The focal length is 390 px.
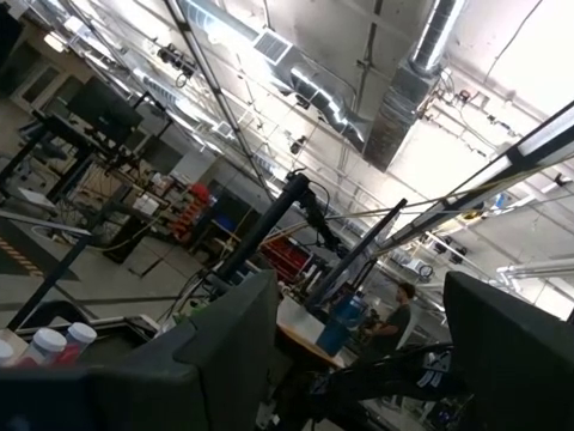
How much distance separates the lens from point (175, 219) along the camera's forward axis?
14.557 ft

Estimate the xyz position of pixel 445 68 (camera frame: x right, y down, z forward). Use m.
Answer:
(1.039, -0.962, 2.441)

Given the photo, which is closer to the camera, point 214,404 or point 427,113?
point 214,404

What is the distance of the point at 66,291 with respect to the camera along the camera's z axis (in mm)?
2640

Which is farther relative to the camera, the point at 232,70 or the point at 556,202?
the point at 232,70

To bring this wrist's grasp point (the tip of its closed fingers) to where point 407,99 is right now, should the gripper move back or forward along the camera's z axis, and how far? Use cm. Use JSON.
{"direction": "forward", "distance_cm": 236.6}

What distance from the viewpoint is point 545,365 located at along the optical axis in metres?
0.060

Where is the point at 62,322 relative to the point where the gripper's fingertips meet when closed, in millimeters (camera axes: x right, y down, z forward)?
(-352, 139, 498)

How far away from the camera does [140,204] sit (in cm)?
364.4

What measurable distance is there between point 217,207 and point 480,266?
3014 millimetres

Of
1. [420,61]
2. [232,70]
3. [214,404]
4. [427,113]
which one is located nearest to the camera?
[214,404]

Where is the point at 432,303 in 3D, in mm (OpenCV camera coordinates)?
(1557, 941, 3998)

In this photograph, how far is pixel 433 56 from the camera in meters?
2.064

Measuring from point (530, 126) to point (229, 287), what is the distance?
226.8cm

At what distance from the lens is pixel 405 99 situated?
8.149 feet

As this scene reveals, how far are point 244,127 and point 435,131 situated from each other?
235.7 cm

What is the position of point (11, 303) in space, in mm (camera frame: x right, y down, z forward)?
(-1342, 431, 2028)

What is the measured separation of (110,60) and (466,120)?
12.839 ft

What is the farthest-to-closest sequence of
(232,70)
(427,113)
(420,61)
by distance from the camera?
(232,70), (427,113), (420,61)

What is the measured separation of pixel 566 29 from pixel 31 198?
3670 mm

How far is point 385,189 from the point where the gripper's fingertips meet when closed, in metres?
4.516

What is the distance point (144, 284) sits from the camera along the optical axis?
3.529 meters

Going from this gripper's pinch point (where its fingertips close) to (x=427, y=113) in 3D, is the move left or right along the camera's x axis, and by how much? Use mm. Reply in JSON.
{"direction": "right", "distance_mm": 1083}

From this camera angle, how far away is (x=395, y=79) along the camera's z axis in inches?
93.65

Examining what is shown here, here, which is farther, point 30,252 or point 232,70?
point 232,70

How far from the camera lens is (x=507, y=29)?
1912 millimetres

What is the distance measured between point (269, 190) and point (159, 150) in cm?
128.5
